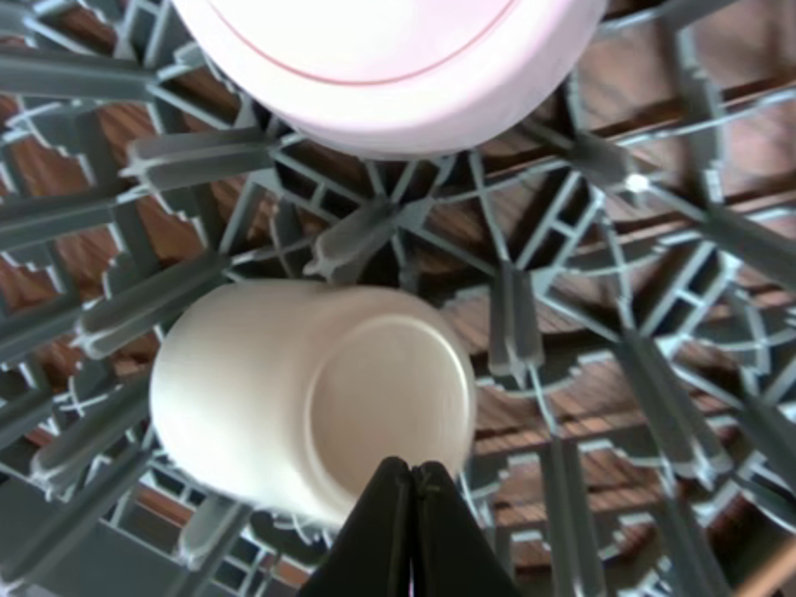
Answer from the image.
What width must the gripper clear to close on the small white cup, in centimeters?
Answer: 6.5 cm
Say which is more distant from the camera: the pale pink bowl or the small white cup.
Answer: the small white cup
Need to know how long the small white cup is before moving on. (in centimeters)
Answer: 9.9 cm
